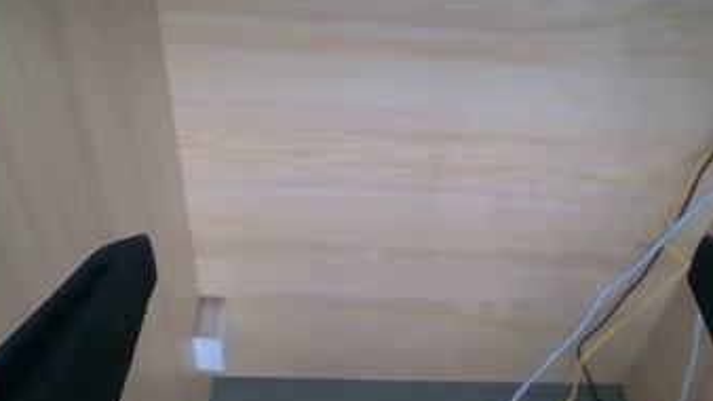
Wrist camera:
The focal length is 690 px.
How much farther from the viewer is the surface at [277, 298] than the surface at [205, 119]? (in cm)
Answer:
20.6
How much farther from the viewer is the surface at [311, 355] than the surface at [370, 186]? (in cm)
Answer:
22.5
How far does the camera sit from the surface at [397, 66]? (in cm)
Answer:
87.6
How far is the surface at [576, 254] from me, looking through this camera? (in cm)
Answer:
108.1
